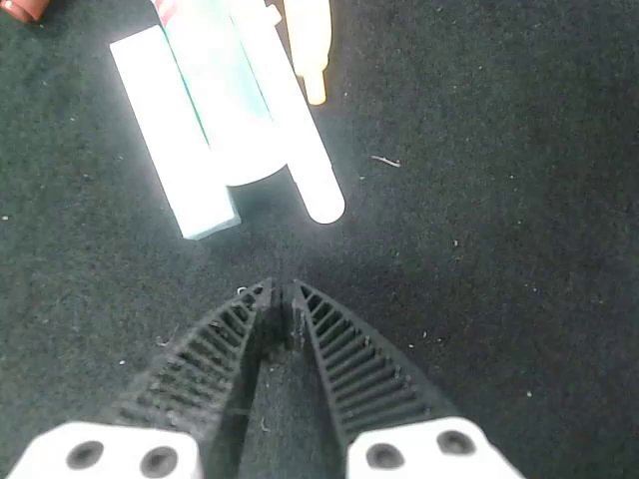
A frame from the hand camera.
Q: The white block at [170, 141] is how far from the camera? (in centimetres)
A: 15.1cm.
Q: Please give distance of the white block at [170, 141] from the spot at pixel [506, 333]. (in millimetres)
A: 133mm.
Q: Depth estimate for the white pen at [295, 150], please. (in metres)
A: 0.148m.
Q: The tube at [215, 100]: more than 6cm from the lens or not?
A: Yes.
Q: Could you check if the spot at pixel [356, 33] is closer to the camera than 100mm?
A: No.
